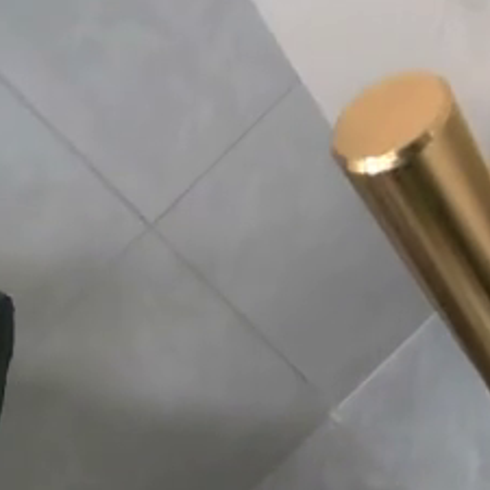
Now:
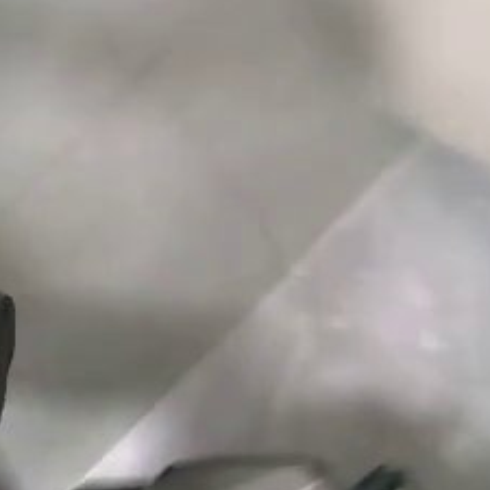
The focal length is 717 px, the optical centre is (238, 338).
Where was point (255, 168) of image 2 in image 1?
[291, 311]
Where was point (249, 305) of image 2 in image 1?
[288, 448]
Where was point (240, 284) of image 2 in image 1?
[276, 428]
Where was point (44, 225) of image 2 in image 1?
[55, 371]
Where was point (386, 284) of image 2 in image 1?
[436, 440]
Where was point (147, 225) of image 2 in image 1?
[169, 370]
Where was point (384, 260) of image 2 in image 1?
[435, 411]
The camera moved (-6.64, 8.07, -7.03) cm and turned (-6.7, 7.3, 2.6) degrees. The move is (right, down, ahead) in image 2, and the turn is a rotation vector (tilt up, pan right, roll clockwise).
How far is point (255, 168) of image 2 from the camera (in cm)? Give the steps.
In image 1: (291, 311)
Lens distortion: small
Corrected for the turn = (291, 311) rotated by (6.7, -7.3, -2.6) degrees = (196, 226)
Shift in x = 196 - 255 = -59 px
Pixels from centre = 196 - 238 = -42 px
Depth = (focal length · move right - pixels from centre · move ahead) / shift = (717 · (-6.64) - (-42) · (-7.03)) / (-59) = (-4760.88 - 295.26) / (-59) = -5056.14 / (-59) = 85.7 cm
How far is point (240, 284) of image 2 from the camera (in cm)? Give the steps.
In image 1: (276, 428)
Lens distortion: small
Corrected for the turn = (276, 428) rotated by (6.7, -7.3, -2.6) degrees = (187, 344)
Shift in y = 344 - 284 = 60 px
Pixels from centre = 344 - 338 = 6 px
Depth = (focal length · move down - pixels from centre · move ahead) / shift = (717 · 8.07 - 6 · (-7.03)) / 60 = (5786.19 - (-42.18)) / 60 = 5828.37 / 60 = 97.1 cm
